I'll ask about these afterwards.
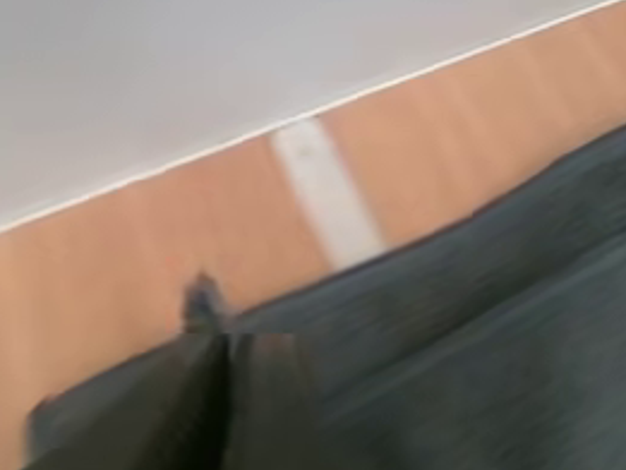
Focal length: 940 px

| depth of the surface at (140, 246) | 0.20 m |
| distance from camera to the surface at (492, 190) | 0.20 m |
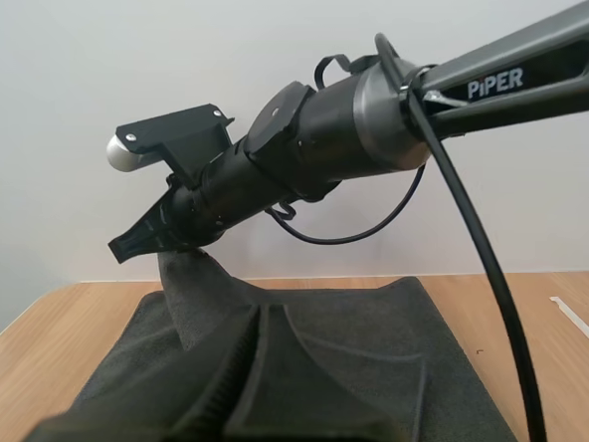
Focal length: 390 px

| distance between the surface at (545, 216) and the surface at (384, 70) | 0.40 m |
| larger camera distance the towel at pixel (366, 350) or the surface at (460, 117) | the towel at pixel (366, 350) |
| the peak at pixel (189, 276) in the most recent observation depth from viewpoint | 0.37 m |
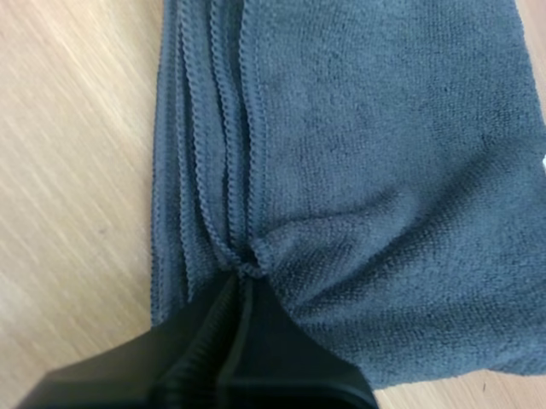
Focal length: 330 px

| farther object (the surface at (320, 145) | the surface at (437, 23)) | the surface at (437, 23) |
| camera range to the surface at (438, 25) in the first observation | 0.19 m |
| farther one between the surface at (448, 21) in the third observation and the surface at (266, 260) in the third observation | the surface at (448, 21) in the third observation |
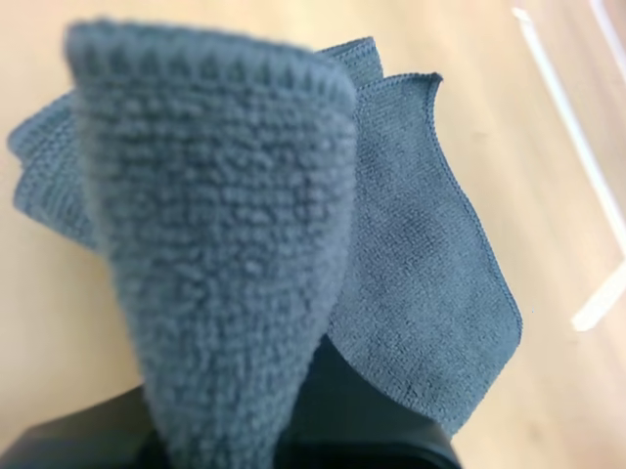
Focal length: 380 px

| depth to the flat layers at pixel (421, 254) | 0.18 m |
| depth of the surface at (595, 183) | 0.34 m |
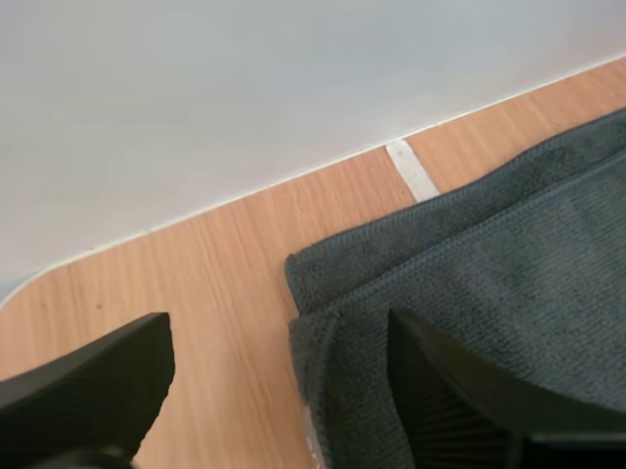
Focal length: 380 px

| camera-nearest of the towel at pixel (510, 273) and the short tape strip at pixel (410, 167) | the towel |
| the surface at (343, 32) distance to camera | 0.12 m |
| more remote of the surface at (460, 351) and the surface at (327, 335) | the surface at (327, 335) |
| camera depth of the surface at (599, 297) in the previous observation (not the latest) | 0.30 m |
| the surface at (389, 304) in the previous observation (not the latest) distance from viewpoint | 0.17 m |
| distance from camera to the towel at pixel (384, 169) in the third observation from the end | 0.14 m |
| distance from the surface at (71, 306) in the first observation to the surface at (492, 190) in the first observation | 0.09 m |
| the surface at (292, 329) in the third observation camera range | 0.08 m |
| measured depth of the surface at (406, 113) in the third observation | 0.15 m |
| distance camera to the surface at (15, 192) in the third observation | 0.09 m |
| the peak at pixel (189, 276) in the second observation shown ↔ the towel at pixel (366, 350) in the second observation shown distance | 0.19 m |
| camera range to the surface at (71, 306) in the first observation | 0.19 m |
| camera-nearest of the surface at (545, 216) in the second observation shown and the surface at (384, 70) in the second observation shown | the surface at (384, 70) in the second observation shown |
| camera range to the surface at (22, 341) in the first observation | 0.19 m |
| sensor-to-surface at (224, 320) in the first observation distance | 0.19 m |
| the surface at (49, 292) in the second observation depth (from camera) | 0.53 m |
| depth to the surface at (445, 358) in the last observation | 0.08 m |
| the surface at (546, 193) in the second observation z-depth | 0.48 m |
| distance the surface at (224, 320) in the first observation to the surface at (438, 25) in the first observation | 0.07 m |
